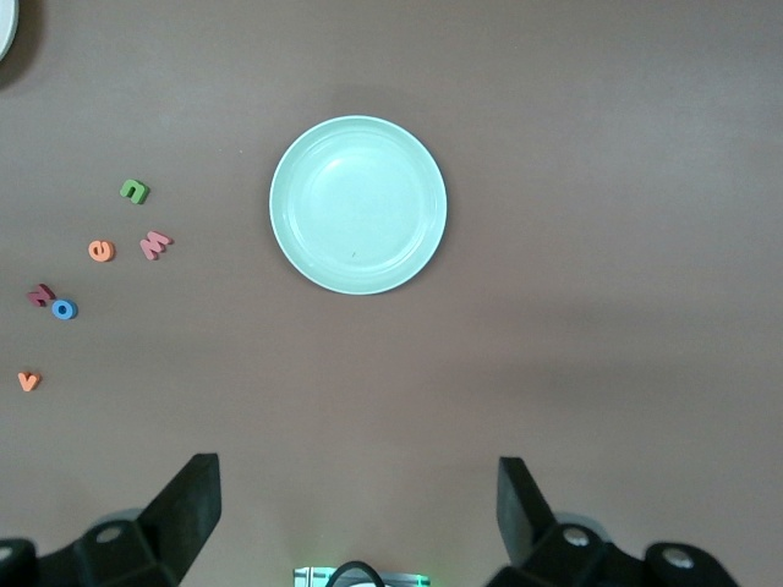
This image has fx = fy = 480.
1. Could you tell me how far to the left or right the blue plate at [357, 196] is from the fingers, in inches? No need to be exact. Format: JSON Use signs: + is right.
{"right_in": -1}
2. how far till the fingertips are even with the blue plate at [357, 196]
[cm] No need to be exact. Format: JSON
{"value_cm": 40}
